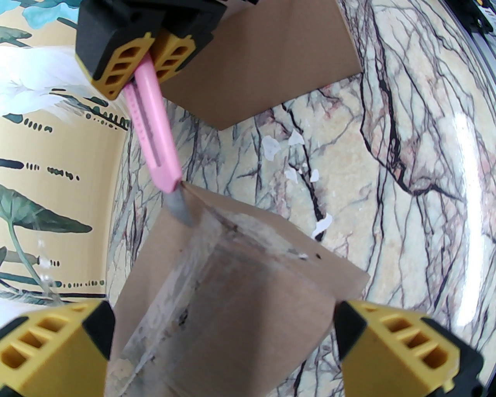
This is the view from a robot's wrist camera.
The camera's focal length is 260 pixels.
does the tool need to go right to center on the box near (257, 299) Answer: Yep
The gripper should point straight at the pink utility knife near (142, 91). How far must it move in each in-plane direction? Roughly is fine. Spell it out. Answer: Left by four centimetres, then up by seven centimetres
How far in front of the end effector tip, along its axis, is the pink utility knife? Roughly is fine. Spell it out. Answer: Eight centimetres
